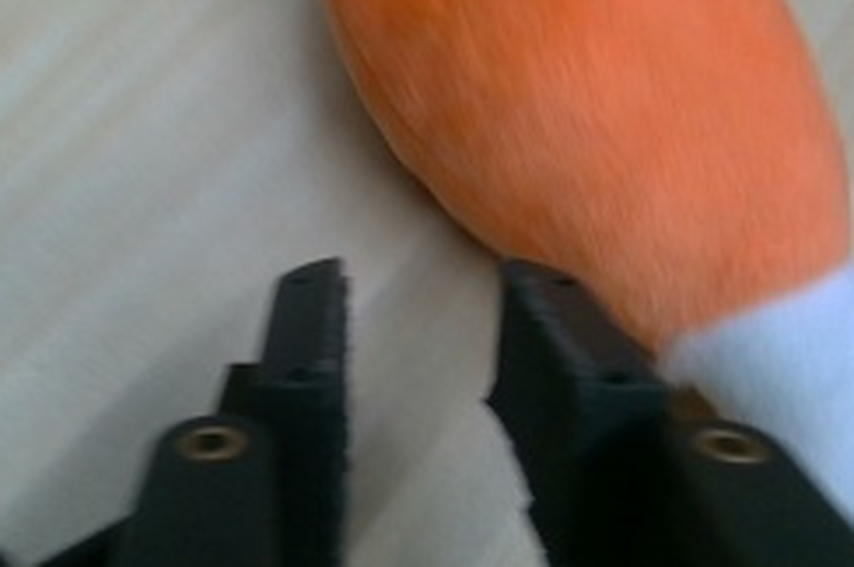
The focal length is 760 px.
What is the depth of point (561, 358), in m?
0.08
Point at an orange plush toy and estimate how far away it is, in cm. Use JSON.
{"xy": [575, 54], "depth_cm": 11.5}
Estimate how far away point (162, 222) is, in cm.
14.2
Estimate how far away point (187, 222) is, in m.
0.14
